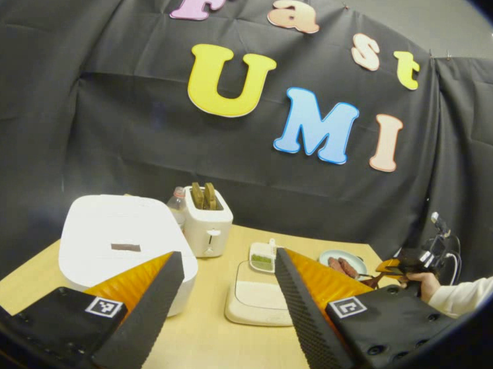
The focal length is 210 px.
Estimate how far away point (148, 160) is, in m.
0.78
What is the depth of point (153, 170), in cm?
78.8
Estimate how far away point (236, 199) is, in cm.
82.3
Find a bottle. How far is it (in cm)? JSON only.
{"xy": [177, 201], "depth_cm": 58.0}
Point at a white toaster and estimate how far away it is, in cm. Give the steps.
Position in the image: (206, 223)
Endpoints: (185, 221), (231, 222)
Apparent span = sqrt((231 - 185)**2 + (222 - 221)**2) = 46 px
Actual span ~ 13.3 cm
Depth = focal length * actual span / apparent span = 210 * 13.3 / 46 = 60.7 cm
